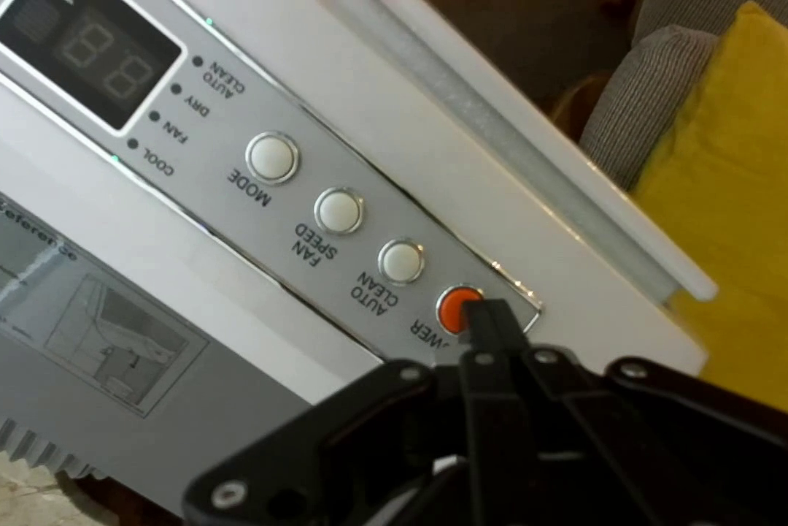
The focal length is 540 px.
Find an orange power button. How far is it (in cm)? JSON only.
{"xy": [453, 310], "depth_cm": 17.7}
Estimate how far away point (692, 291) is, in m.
0.20
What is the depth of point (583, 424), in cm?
9.6
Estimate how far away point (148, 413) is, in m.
0.22
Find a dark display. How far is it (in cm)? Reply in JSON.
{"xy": [89, 58], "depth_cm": 14.8}
